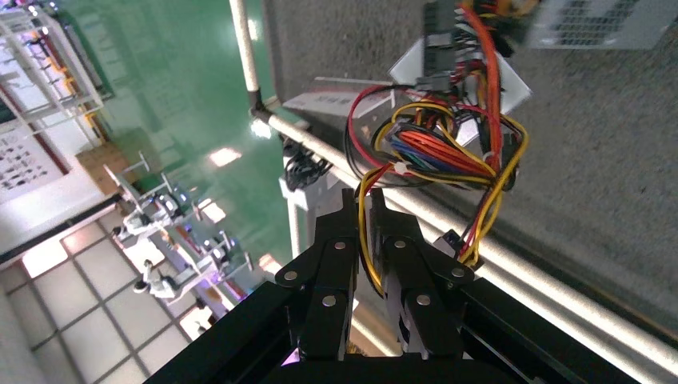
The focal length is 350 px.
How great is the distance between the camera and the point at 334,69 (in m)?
0.743

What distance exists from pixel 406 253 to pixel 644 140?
471 millimetres

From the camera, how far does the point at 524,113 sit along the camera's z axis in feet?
1.641

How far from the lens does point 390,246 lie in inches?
4.80

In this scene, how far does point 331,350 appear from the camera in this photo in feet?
0.264

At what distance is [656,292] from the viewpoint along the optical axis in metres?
0.523

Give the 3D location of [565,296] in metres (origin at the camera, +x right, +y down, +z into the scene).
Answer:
(0.364, 0.162, 0.556)

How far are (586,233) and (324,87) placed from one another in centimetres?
58.3

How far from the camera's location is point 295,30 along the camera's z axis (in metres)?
0.756

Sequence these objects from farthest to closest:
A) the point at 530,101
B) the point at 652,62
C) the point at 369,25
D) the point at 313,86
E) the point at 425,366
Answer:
the point at 313,86 → the point at 369,25 → the point at 530,101 → the point at 652,62 → the point at 425,366

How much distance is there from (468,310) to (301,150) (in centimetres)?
79.5

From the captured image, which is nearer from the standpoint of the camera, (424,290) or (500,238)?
(424,290)

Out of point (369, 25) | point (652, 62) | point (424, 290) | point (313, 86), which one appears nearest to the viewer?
point (424, 290)

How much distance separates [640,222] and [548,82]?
0.237 metres

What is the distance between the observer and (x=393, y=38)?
0.601 meters

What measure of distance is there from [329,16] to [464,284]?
2.245ft

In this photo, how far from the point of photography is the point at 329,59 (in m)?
0.736

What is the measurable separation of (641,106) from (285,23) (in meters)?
0.659

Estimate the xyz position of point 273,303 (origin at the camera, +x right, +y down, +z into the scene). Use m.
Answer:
(-0.019, 0.030, 0.097)

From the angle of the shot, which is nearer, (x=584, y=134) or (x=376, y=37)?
(x=584, y=134)

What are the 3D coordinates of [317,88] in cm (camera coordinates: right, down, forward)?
(-5.1, -25.3, 81.4)

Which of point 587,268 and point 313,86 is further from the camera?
point 313,86

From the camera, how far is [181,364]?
0.079 meters
